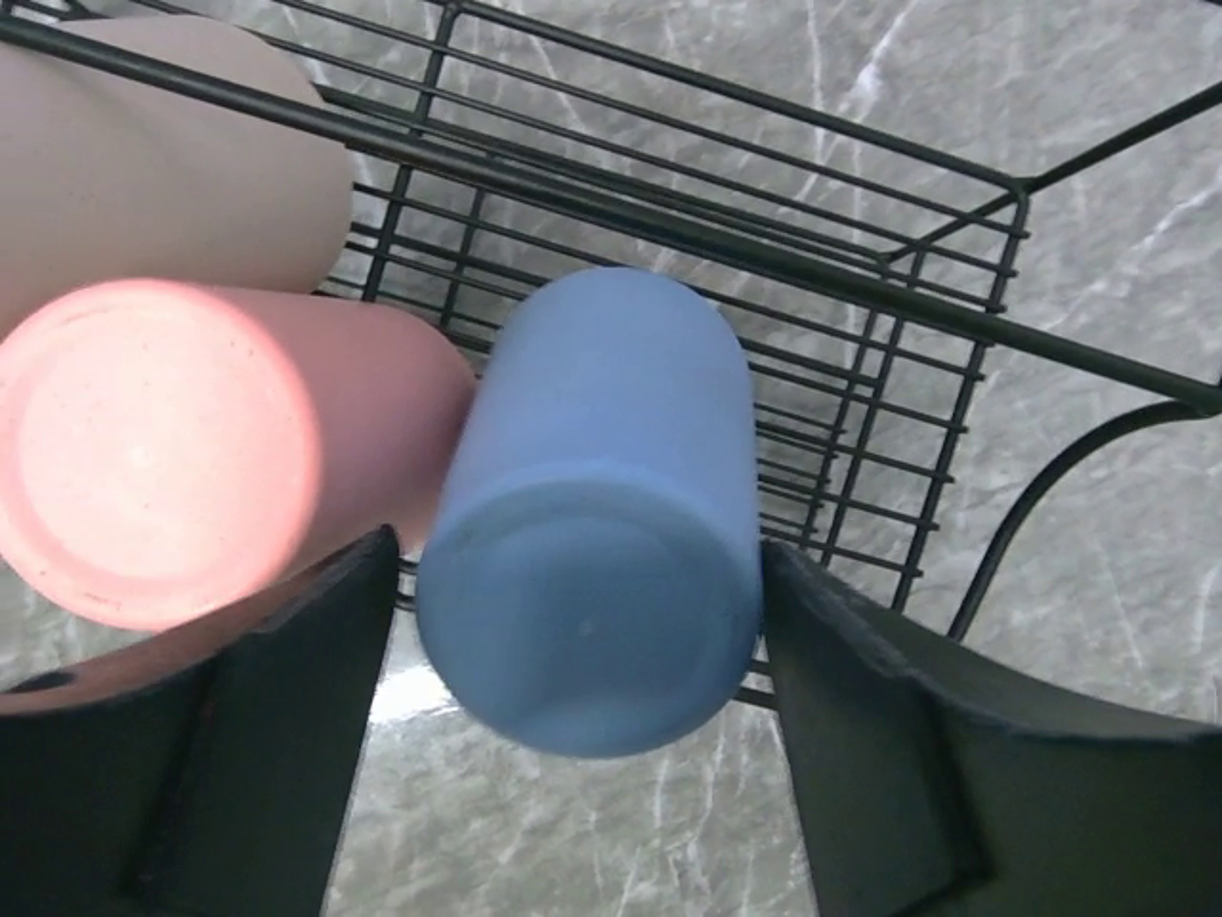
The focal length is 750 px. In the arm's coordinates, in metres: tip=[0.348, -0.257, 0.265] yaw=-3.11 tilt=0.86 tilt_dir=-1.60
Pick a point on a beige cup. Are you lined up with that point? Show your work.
Beige cup: at (172, 153)
Where the gripper would land if lowered vertically: (578, 552)
Offset right in the image ≈ -0.088 m
Offset up in the image ≈ 0.084 m
Image right, in the arm's axes = (cos(yaw), sin(yaw)) = (cos(-3.11), sin(-3.11)) = (-1.000, -0.032)
Image up, in the arm's axes = (-sin(yaw), cos(yaw)) = (0.032, -1.000)
Move = offset right · image right + offset up · image up = -0.088 · (-1.000, -0.032) + 0.084 · (0.032, -1.000) = (0.091, -0.081) m
Target = tip + move = (0.348, -0.257) + (0.091, -0.081) = (0.439, -0.338) m
Distance to move = √(0.091² + (-0.081)²) = 0.122 m
Lined up (within 0.02 m)? 0.122 ≥ 0.02, so no
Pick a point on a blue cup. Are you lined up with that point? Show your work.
Blue cup: at (592, 507)
Where the gripper would land if lowered vertically: (578, 552)
Offset right in the image ≈ 0.002 m
Offset up in the image ≈ 0.012 m
Image right, in the arm's axes = (cos(yaw), sin(yaw)) = (cos(-3.11), sin(-3.11)) = (-1.000, -0.032)
Image up, in the arm's axes = (-sin(yaw), cos(yaw)) = (0.032, -1.000)
Move = offset right · image right + offset up · image up = 0.002 · (-1.000, -0.032) + 0.012 · (0.032, -1.000) = (-0.002, -0.012) m
Target = tip + move = (0.348, -0.257) + (-0.002, -0.012) = (0.346, -0.269) m
Distance to move = √((-0.002)² + (-0.012)²) = 0.012 m
Lined up (within 0.02 m)? 0.012 < 0.02, so yes
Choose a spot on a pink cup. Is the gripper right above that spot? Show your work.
Pink cup: at (165, 449)
Where the gripper would land if lowered vertically: (578, 552)
Offset right in the image ≈ -0.069 m
Offset up in the image ≈ 0.020 m
Image right, in the arm's axes = (cos(yaw), sin(yaw)) = (cos(-3.11), sin(-3.11)) = (-1.000, -0.032)
Image up, in the arm's axes = (-sin(yaw), cos(yaw)) = (0.032, -1.000)
Move = offset right · image right + offset up · image up = -0.069 · (-1.000, -0.032) + 0.020 · (0.032, -1.000) = (0.070, -0.018) m
Target = tip + move = (0.348, -0.257) + (0.070, -0.018) = (0.418, -0.275) m
Distance to move = √(0.070² + (-0.018)²) = 0.072 m
Lined up (within 0.02 m)? 0.072 ≥ 0.02, so no
